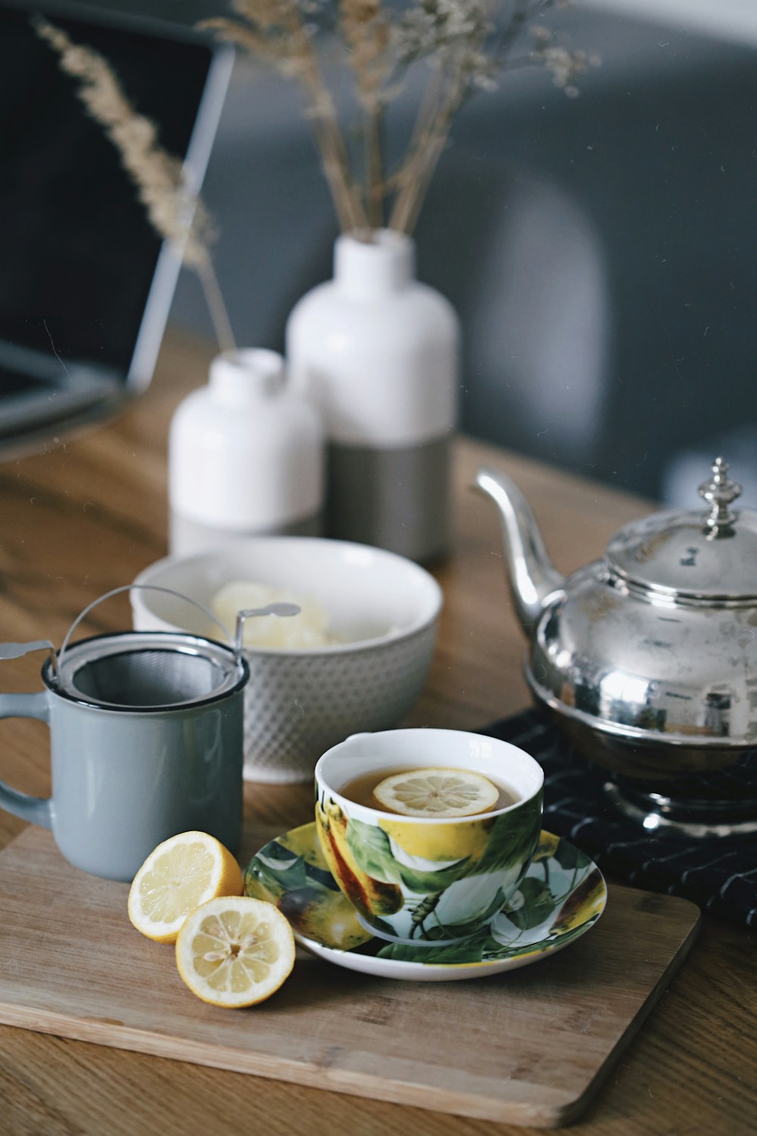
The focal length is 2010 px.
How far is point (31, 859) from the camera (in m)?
0.899
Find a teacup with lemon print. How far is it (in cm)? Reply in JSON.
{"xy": [426, 829], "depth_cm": 79.0}
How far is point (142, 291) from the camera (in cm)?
154.5
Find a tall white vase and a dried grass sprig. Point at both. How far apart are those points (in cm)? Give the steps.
Tall white vase: at (382, 393), depth ≈ 121.4 cm
Dried grass sprig: at (144, 163), depth ≈ 114.5 cm
Gap across the image ≈ 18.4 cm
Depth gap = 121.4 - 114.5 = 6.9 cm
Straight-line distance = √(gap across the image² + depth gap²) = √(18.4² + 6.9²) = 19.7 cm
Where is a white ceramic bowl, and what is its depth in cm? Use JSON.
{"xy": [322, 675], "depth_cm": 94.7}
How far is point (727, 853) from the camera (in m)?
0.906
